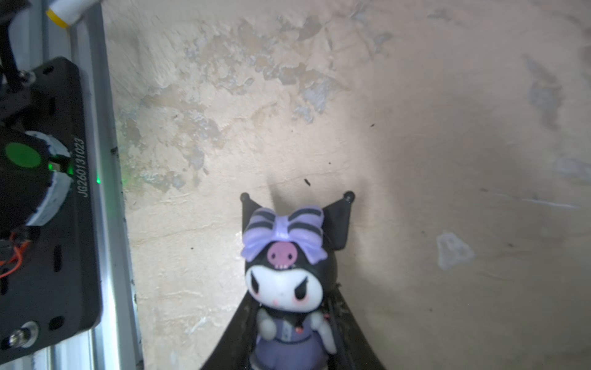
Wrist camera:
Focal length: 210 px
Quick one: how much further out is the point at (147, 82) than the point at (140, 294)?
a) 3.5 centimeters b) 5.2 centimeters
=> a
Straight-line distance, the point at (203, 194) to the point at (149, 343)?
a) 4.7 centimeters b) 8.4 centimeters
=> b
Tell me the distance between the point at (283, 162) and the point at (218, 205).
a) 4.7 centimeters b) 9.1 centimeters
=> a
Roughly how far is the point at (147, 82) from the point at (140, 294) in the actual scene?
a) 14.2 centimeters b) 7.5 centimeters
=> a
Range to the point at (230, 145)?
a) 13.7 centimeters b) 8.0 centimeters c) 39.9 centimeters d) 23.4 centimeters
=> a
